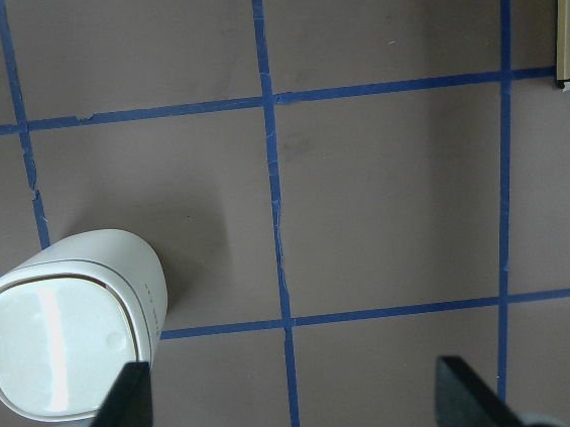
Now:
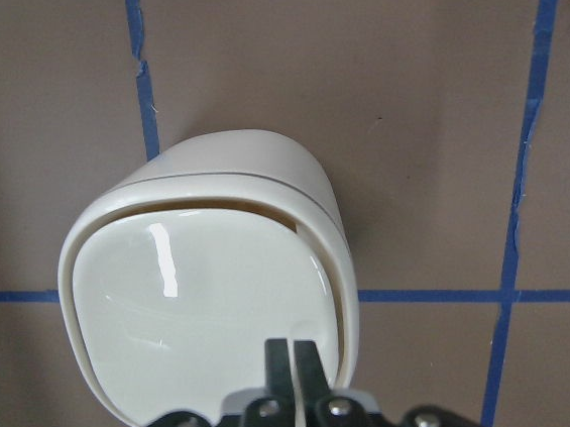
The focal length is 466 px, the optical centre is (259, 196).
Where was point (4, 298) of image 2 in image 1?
out of view
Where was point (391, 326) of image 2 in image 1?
[218, 351]
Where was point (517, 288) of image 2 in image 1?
[292, 316]
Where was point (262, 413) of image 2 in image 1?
on the gripper
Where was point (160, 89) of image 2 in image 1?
[48, 206]
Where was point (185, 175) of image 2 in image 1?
[45, 263]
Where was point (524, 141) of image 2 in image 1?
[275, 225]
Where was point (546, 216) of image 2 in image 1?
[299, 268]
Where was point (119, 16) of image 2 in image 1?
[19, 165]
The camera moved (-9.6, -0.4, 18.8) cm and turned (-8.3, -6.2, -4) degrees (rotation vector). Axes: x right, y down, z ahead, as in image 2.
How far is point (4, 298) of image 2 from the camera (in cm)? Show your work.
Same point in image 1: out of view, so can't triangulate
Depth ≈ 37.1 cm
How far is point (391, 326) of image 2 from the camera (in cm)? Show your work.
Same point in image 1: (218, 351)
Lens distortion: small
Corrected for the turn = (218, 351) rotated by (8.3, 6.2, 4) degrees = (261, 277)
Parallax in x = 261 − 391 = -130 px
Pixels from centre = 261 − 259 = 2 px
Depth = (focal length × move right − pixels from centre × move ahead) ÷ parallax = (466 × (-9.6) − 2 × 18.8) ÷ (-130) = (-4473.6 − 37.6) ÷ (-130) = -4511.2 ÷ (-130) = 34.7 cm
